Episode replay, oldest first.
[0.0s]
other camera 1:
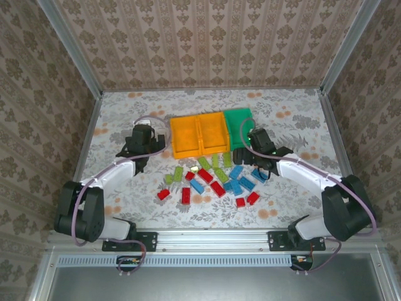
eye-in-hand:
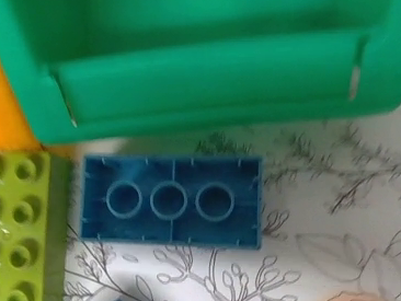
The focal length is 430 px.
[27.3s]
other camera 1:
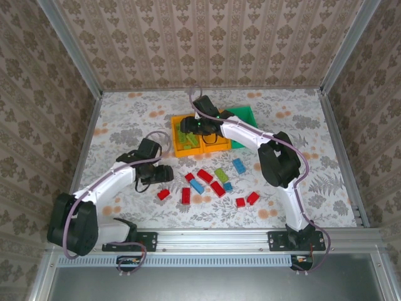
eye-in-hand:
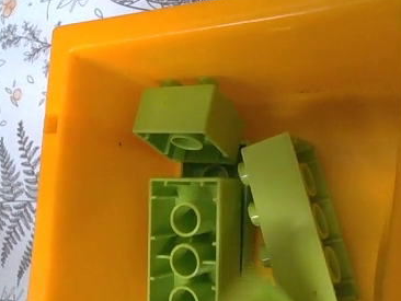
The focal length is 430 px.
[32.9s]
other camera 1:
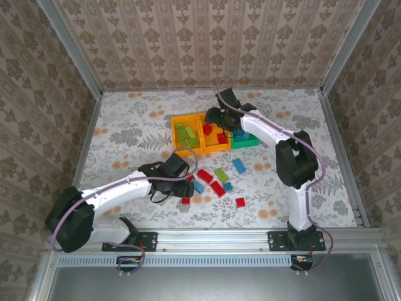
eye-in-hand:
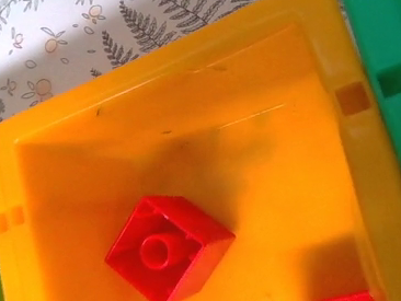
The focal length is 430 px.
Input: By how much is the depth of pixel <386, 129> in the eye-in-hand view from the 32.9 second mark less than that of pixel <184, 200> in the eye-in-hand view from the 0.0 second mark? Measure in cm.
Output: 4.5
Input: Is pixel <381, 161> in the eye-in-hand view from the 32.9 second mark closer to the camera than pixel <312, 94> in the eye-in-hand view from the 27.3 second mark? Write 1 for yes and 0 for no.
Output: 1
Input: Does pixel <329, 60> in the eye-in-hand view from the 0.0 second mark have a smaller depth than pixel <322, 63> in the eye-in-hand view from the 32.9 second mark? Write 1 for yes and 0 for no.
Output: 0
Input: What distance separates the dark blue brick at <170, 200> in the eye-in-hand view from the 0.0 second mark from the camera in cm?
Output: 15.1
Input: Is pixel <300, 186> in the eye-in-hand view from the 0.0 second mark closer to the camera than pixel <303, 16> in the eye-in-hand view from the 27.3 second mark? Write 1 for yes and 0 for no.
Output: 0
